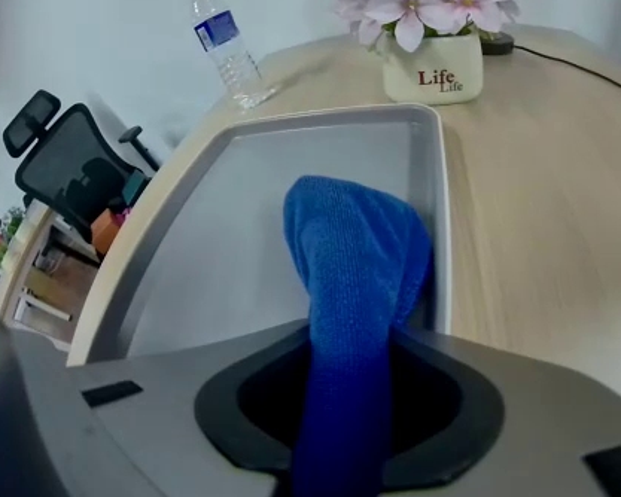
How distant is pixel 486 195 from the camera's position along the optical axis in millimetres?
133

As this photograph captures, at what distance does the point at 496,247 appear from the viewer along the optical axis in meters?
0.117

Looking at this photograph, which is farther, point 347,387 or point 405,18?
point 405,18

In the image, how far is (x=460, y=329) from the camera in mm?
109

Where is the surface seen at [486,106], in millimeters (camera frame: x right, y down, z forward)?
(193, -158, 169)

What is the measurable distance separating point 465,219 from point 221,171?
251 mm

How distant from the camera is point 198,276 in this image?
18.7 cm

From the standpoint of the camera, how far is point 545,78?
14.9 centimetres

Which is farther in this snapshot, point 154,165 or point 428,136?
point 154,165

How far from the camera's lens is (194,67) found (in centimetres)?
70.6

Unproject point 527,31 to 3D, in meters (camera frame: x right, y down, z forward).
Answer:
(0.493, -0.510, 0.215)

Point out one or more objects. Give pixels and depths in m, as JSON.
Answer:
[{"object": "stiff grey metal tray", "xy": [230, 234], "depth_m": 0.194}, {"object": "blue microfibre cloth", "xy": [347, 267], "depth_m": 0.094}]

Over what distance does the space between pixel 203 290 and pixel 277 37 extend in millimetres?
801

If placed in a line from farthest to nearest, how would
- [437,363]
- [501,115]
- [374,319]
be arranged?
[501,115], [374,319], [437,363]

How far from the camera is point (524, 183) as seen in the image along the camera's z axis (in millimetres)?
122

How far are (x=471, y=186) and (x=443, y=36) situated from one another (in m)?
0.162

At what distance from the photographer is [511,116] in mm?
150

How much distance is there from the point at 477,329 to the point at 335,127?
217 millimetres
